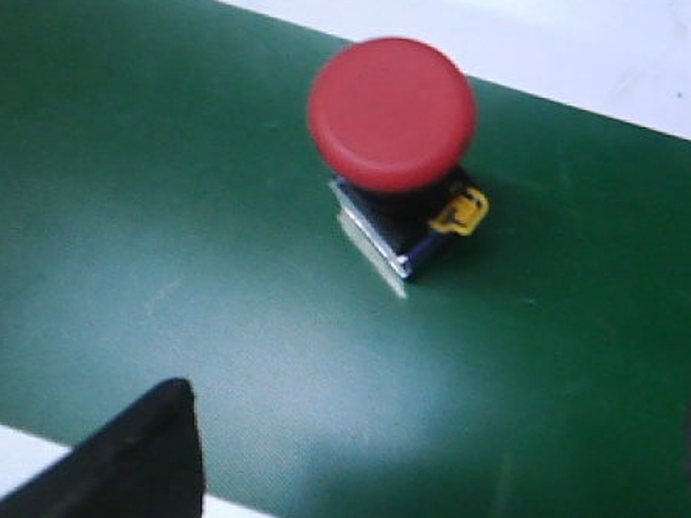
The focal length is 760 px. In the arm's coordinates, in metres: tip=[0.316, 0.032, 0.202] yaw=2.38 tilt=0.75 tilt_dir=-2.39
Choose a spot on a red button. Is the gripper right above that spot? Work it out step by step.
Red button: pixel (392, 118)
Going straight down, the gripper lands at: (437, 481)
Offset right in the picture ≈ -0.011 m
Offset up in the picture ≈ 0.067 m
Picture right, in the arm's axes = (cos(yaw), sin(yaw)) = (cos(2.38), sin(2.38)) = (-0.724, 0.690)
Picture up, in the arm's axes = (-sin(yaw), cos(yaw)) = (-0.690, -0.724)
Move = offset right · picture right + offset up · picture up = -0.011 · (-0.724, 0.690) + 0.067 · (-0.690, -0.724) = (-0.038, -0.056) m
Goal = tip + move = (0.316, 0.032) + (-0.038, -0.056) = (0.278, -0.024) m
Length of the move = √((-0.038)² + (-0.056)²) = 0.068 m
Lined up (within 0.02 m)? 0.068 ≥ 0.02, so no
